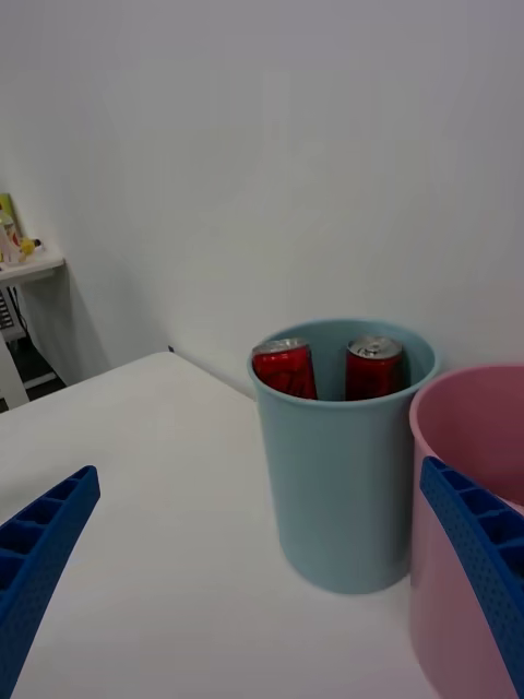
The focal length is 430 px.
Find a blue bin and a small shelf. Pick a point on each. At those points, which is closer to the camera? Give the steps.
Blue bin: pixel (338, 490), depth ≈ 34.9 cm
Small shelf: pixel (30, 263), depth ≈ 150.2 cm
Compare the depths: 34.9 < 150.2
Closer to the camera: blue bin
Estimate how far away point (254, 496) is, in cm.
54.2
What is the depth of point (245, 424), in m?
0.687
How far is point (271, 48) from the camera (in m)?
0.458
